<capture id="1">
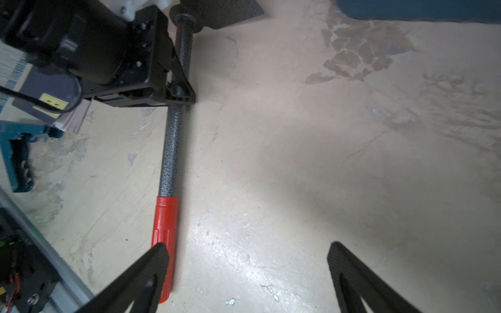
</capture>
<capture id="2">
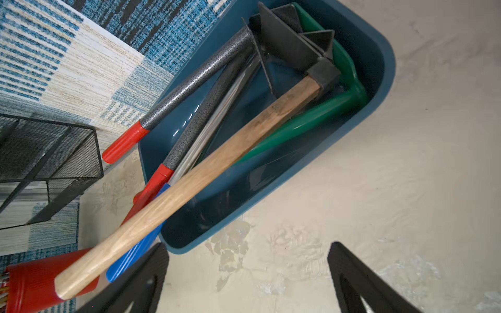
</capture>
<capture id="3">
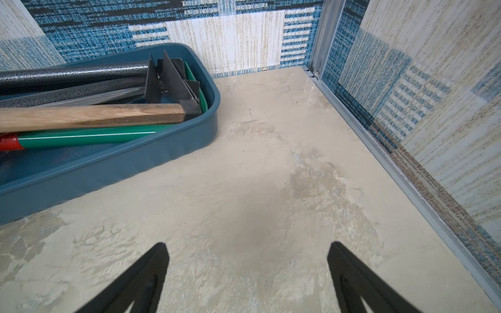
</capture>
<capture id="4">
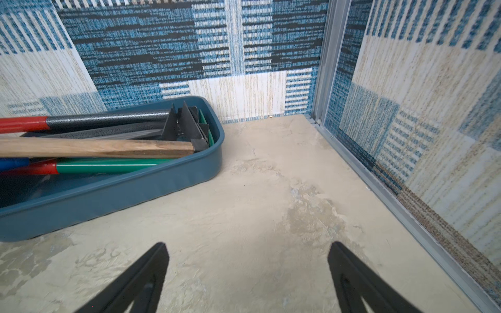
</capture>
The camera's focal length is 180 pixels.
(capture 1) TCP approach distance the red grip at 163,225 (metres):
0.092
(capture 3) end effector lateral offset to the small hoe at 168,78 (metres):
0.153 to the left
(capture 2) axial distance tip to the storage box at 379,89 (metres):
0.097
